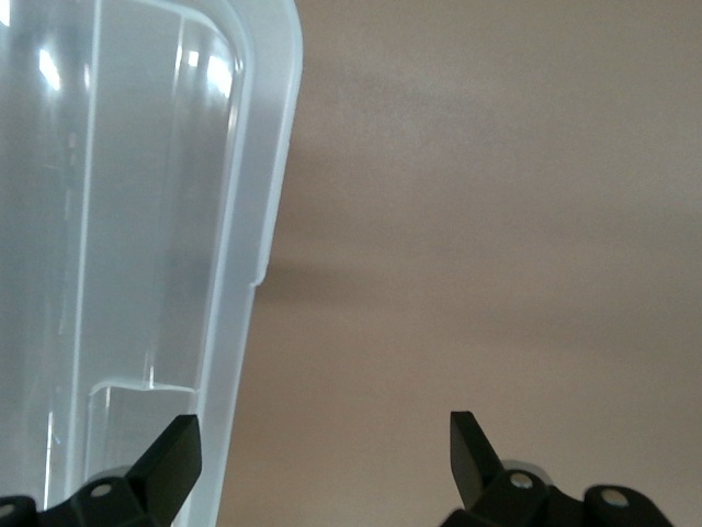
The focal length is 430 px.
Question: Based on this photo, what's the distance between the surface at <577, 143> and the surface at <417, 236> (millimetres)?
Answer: 140 millimetres

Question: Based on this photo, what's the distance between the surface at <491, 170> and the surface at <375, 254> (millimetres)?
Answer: 108 millimetres

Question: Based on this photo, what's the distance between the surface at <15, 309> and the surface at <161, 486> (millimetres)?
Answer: 247 millimetres

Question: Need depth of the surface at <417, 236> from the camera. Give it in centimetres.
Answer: 33.0 centimetres

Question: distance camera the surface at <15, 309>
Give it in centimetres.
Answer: 28.9 centimetres

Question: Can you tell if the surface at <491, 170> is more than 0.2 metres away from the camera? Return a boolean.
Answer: True

